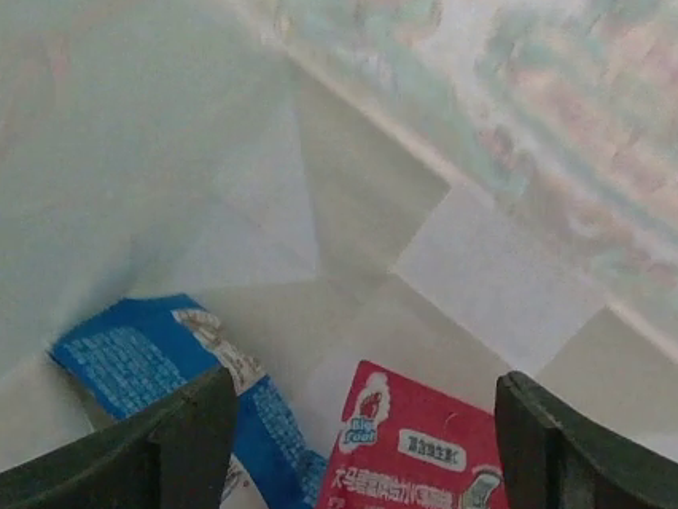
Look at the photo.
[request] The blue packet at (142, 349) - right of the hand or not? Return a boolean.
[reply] false
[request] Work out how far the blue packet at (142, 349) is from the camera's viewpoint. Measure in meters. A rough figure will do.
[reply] Close to 0.21 metres.
